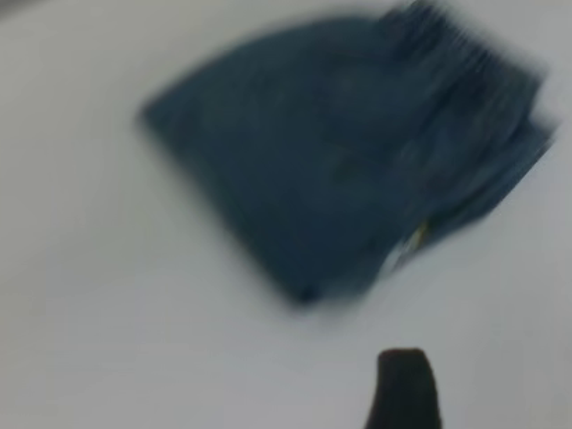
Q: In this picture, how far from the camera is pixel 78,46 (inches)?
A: Approximately 23.7 inches
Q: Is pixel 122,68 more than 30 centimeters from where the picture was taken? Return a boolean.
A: True
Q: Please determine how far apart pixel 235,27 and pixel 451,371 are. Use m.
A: Approximately 0.289 meters
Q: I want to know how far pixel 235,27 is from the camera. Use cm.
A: Approximately 60.5 centimeters
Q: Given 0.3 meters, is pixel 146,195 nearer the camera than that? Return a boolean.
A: False
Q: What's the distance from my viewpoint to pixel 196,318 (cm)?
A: Approximately 49.2 centimeters
